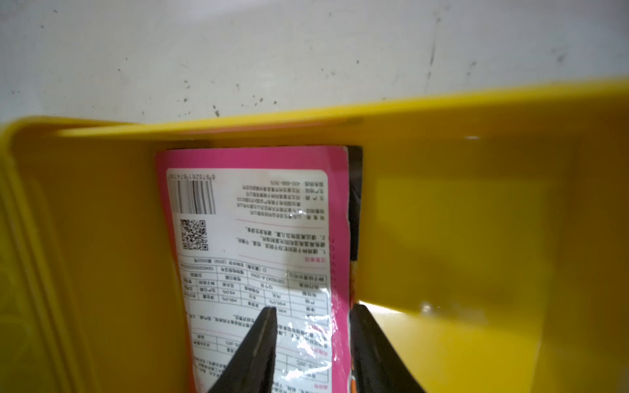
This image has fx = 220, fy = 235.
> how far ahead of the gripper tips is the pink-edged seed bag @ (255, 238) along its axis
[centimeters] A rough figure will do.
3 centimeters.
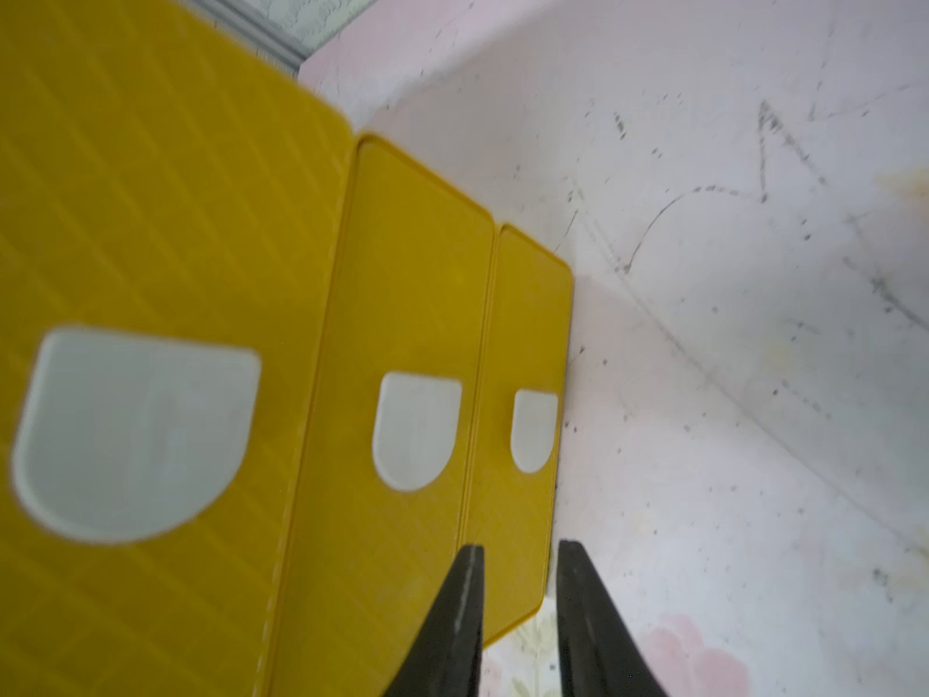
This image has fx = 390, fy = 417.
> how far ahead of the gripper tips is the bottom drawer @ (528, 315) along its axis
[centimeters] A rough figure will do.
13 centimeters.
